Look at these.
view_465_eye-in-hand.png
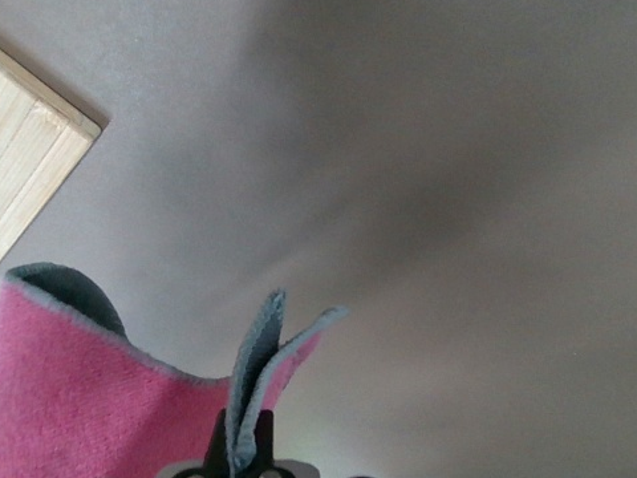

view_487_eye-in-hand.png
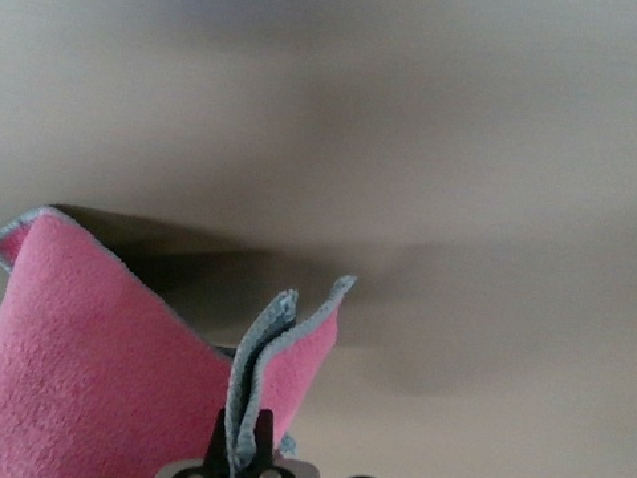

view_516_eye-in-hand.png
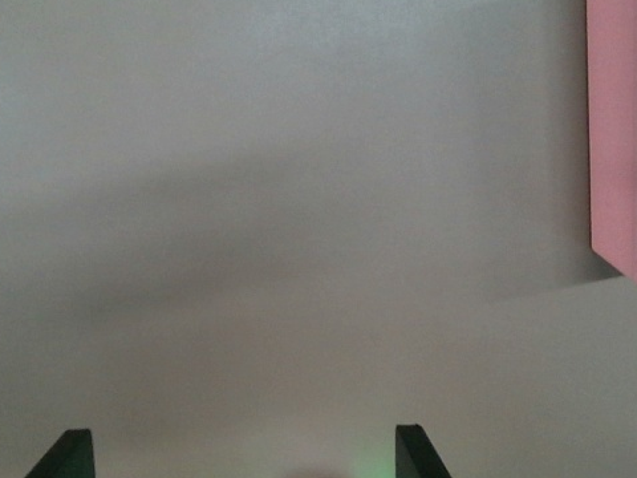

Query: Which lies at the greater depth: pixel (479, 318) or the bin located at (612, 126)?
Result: Pixel (479, 318)
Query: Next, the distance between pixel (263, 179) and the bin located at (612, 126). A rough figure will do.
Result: 36 cm
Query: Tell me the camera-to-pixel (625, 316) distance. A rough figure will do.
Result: 66 cm
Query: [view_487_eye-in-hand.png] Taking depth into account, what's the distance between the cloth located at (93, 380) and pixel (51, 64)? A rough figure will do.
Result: 12 cm
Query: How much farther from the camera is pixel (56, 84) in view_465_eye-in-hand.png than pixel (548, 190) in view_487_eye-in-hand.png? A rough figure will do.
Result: 12 cm
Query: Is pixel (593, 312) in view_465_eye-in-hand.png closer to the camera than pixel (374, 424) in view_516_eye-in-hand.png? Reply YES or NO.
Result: YES
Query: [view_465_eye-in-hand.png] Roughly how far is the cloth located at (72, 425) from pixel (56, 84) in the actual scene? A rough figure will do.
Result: 24 cm
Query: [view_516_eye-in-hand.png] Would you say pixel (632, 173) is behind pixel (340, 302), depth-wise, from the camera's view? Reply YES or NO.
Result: NO
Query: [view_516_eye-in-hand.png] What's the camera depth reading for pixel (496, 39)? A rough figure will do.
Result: 55 cm
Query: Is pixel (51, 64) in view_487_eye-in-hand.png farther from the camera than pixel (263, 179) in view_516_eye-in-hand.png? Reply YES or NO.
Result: NO
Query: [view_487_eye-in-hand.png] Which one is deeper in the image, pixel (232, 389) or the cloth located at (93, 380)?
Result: The cloth located at (93, 380)
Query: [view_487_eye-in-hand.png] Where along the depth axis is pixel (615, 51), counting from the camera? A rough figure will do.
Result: 17 cm
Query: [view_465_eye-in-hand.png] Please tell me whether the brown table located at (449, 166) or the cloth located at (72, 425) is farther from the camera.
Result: The brown table
